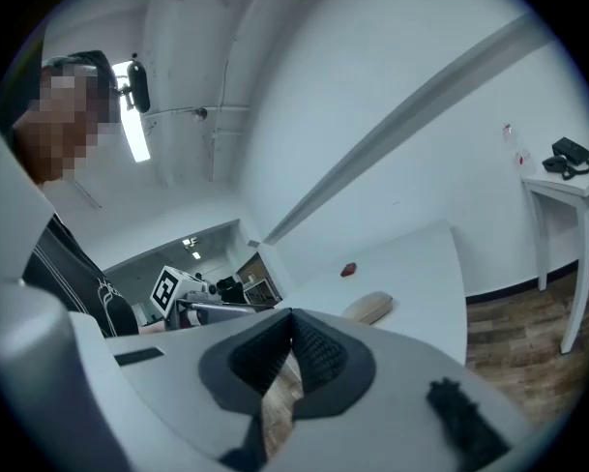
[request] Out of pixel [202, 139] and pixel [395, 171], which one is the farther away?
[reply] Pixel [202, 139]
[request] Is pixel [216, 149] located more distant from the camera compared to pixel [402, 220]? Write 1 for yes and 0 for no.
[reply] 1
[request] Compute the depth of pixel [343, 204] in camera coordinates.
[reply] 1192 mm
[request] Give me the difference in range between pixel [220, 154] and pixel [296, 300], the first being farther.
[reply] 1038 mm
